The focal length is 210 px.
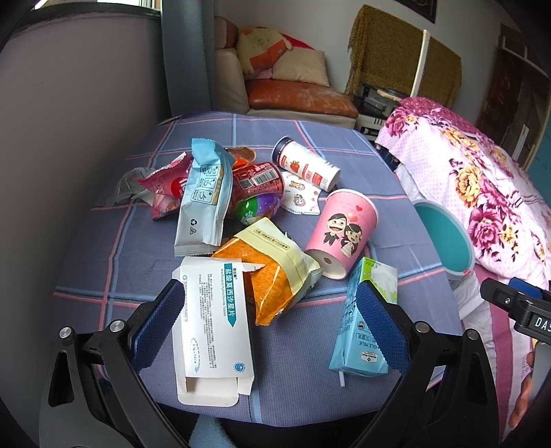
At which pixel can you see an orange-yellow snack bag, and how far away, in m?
[272,272], 0.188 m

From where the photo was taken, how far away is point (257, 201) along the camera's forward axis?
0.247 metres

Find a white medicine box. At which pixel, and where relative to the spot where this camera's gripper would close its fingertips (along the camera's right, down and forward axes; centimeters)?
(214, 321), offset (-4.7, 4.8, 3.4)

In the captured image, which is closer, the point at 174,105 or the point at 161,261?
the point at 161,261

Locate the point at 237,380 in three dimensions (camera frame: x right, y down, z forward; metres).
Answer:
(-0.028, 0.140, 0.152)

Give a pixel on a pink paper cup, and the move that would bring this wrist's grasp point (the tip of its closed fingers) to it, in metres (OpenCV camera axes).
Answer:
(344, 231), offset (0.077, -0.028, 0.076)

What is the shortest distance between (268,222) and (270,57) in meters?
1.434

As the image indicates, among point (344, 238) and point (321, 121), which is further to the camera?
point (321, 121)

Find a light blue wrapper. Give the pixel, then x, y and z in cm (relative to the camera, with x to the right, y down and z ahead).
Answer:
(203,196), at (-6.8, -2.8, 21.1)

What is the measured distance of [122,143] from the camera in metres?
0.492

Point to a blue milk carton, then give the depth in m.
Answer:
[362,331], 0.161 m

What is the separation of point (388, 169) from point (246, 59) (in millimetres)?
1162

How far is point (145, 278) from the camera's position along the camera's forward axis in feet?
0.700

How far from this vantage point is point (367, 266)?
0.680ft

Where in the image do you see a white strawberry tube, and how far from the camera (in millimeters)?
(307, 165), 319 millimeters

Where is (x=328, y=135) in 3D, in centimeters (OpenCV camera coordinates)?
(14.8, -22.3, 48.7)

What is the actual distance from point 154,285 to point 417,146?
815 mm

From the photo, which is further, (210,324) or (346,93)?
(346,93)

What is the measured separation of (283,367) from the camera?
16.6 centimetres

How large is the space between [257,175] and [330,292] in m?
0.169

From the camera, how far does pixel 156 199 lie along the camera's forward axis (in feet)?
0.810

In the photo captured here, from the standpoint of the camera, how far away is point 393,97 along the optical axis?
3.643ft

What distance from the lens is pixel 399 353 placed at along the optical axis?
0.195 ft
